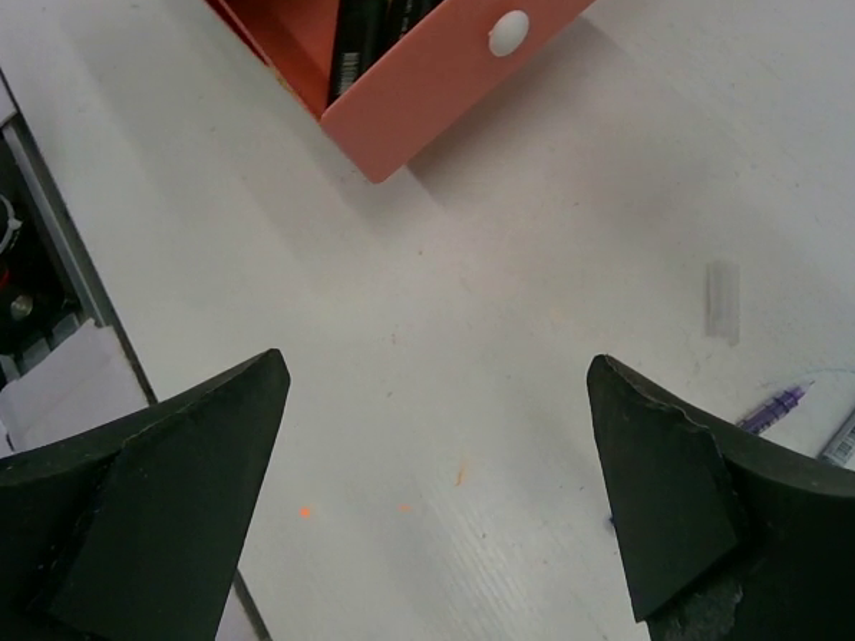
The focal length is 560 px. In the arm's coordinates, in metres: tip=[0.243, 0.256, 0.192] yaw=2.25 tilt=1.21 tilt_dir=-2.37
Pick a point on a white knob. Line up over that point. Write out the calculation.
White knob: pixel (508, 35)
Spot straight below the gripper: (525, 427)
Offset right in the picture ≈ 0.013 m (measured parallel to the ground, though from here the point appears left of the landing spot)
Offset up in the picture ≈ 0.161 m
Picture right, in the arm's axes = (cos(yaw), sin(yaw)) = (cos(2.25), sin(2.25)) = (-0.628, 0.778)
Picture up, in the arm's axes = (-sin(yaw), cos(yaw)) = (-0.778, -0.628)
Move = offset right * picture right + offset up * picture up = 0.013 * (-0.628, 0.778) + 0.161 * (-0.778, -0.628) = (-0.133, -0.091) m
Goal = tip + move = (0.243, 0.256) + (-0.133, -0.091) = (0.110, 0.165) m
Distance to move = sqrt((-0.133)^2 + (-0.091)^2) = 0.161 m
Lined up before moving (within 0.02 m)? 0.161 >= 0.02, so no
